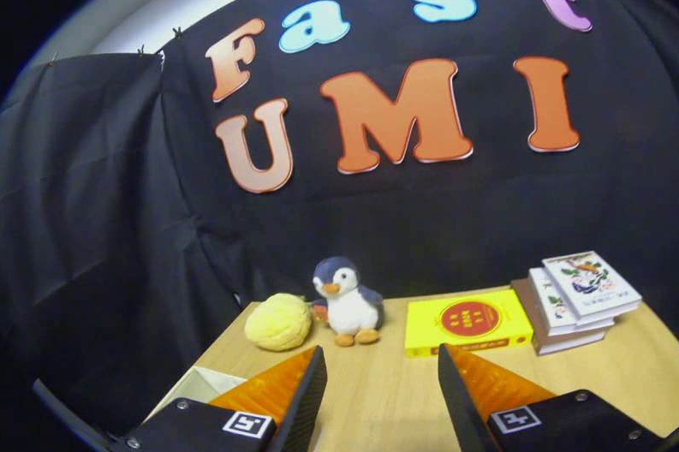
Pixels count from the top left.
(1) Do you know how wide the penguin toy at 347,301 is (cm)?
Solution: Around 11.6cm.
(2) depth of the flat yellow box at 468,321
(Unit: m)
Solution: Around 0.524m.
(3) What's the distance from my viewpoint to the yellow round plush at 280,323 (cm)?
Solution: Around 56.7cm.
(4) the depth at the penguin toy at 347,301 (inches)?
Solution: Around 22.9in.
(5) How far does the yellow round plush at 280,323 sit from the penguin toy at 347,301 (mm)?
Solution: Around 162mm.
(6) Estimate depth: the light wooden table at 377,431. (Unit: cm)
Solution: Around 34.2cm.
